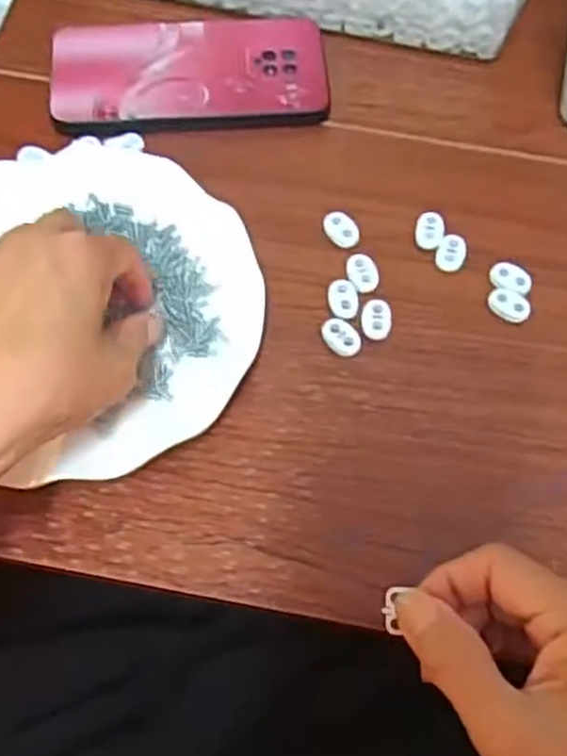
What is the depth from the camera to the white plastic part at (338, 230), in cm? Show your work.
Edges: (341, 211), (341, 249)
True span parallel to the image plane ~ 2.1 cm
Span in pixels = 249 - 211 = 38 px
Focal length ~ 750 px
Depth = focal length * true span / span in pixels = 750 * 2.1 / 38 = 41.4 cm
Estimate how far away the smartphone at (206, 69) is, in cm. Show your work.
Edges: (49, 83), (326, 69)
True span parallel to the image plane ~ 16.8 cm
Span in pixels = sqrt((326 - 49)**2 + (83 - 69)**2) = 277 px
Depth = focal length * true span / span in pixels = 750 * 16.8 / 277 = 45.5 cm
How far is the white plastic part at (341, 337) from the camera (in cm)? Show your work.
Edges: (321, 337), (361, 337)
True span parallel to the image plane ~ 2.1 cm
Span in pixels = 361 - 321 = 40 px
Depth = focal length * true span / span in pixels = 750 * 2.1 / 40 = 39.4 cm
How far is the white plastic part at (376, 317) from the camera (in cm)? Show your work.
Edges: (376, 298), (376, 341)
True span parallel to the image plane ~ 2.3 cm
Span in pixels = 341 - 298 = 43 px
Depth = focal length * true span / span in pixels = 750 * 2.3 / 43 = 40.1 cm
